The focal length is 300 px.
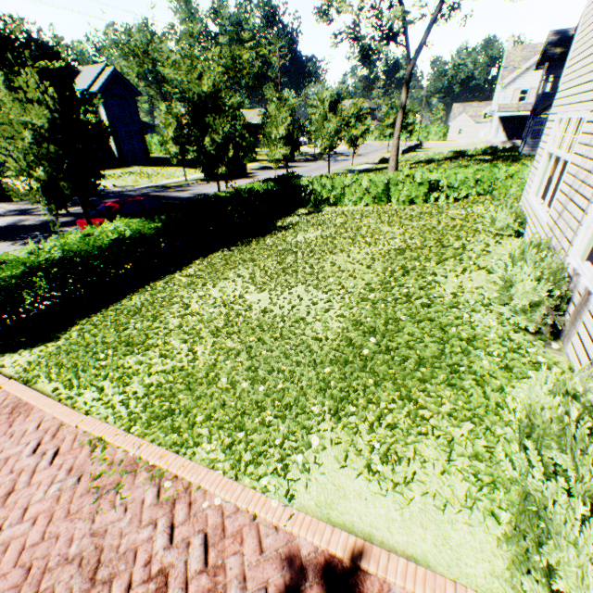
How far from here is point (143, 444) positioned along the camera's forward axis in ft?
12.6

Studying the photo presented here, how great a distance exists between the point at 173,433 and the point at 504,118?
54324 millimetres

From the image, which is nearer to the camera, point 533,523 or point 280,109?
point 533,523

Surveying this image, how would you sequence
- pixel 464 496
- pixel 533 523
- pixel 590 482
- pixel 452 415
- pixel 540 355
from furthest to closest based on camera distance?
pixel 540 355 > pixel 452 415 > pixel 464 496 > pixel 533 523 > pixel 590 482

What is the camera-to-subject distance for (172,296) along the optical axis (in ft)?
26.6

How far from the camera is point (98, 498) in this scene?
3324 mm

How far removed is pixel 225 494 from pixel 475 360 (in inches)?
133

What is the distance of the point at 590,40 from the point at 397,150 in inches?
798

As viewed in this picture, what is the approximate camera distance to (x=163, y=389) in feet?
15.6

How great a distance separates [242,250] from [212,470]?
8505 millimetres

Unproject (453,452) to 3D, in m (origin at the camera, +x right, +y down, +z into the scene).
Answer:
(1.64, 1.63, 3.09)

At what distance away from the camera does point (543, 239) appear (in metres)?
5.70

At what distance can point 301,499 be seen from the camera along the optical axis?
3.06 metres

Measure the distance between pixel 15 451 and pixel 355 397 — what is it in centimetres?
472

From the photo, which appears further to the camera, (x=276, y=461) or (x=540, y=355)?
(x=540, y=355)

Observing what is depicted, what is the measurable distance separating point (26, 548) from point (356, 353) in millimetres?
4156

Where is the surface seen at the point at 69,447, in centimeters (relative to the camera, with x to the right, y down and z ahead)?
(-308, 205, 403)

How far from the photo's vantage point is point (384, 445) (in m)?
3.36

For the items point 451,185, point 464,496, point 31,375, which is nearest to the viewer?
point 464,496

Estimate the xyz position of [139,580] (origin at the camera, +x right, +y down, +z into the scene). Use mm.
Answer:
(-1388, 2511, 2621)

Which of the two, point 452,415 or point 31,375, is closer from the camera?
point 452,415

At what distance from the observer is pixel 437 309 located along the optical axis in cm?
476

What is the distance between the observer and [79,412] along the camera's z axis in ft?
14.9
